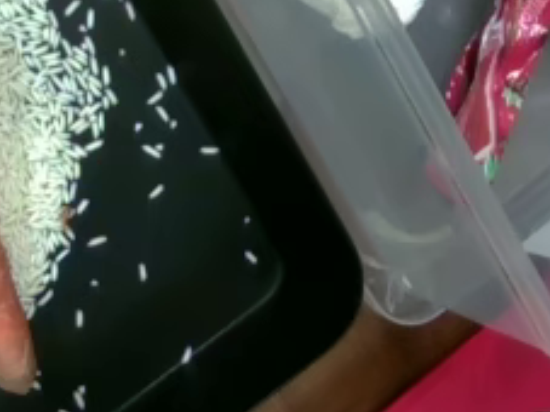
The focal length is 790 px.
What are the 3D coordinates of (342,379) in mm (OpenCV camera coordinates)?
(25, 69, 326)

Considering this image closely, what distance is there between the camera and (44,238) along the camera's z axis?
0.26 meters

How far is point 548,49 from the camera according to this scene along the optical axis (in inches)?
13.89

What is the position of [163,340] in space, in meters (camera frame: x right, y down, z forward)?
(-0.042, 0.049, 0.288)

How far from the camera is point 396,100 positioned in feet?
0.71

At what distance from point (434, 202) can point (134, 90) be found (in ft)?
0.36

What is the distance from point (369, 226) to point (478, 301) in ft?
0.17

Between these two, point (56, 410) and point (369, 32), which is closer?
point (369, 32)

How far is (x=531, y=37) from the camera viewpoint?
328 mm

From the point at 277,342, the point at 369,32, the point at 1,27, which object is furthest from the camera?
the point at 277,342

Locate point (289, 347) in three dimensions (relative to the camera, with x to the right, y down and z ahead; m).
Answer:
(0.004, 0.049, 0.281)

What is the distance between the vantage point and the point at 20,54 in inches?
10.09

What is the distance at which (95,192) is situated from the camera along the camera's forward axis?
0.891ft

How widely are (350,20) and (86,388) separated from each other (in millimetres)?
157

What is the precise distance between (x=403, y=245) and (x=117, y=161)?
10.7 cm

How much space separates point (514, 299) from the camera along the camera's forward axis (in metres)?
0.23

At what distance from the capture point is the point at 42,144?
26.2 centimetres

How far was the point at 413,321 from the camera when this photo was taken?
1.082ft

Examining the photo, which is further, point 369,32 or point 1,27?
point 1,27

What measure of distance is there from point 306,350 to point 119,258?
72 mm

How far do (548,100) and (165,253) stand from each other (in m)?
0.18

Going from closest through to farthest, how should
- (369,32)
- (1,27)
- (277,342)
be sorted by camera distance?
(369,32)
(1,27)
(277,342)
